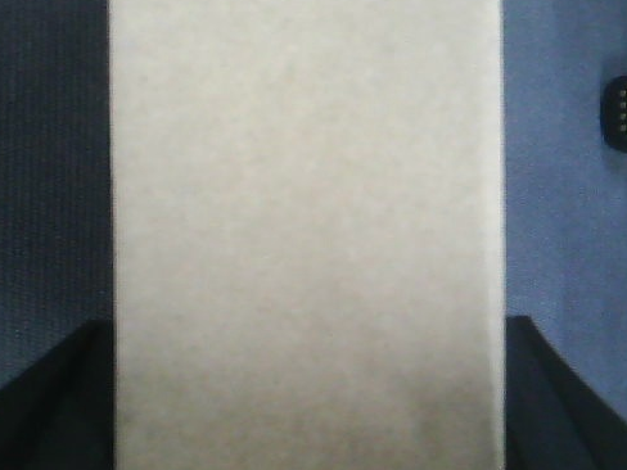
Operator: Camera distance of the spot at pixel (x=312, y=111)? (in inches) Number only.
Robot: 3.2
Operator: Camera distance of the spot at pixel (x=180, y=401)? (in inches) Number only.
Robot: 3.2
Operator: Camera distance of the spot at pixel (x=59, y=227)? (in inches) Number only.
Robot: 8.7
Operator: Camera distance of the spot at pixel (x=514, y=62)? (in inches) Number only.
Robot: 12.1
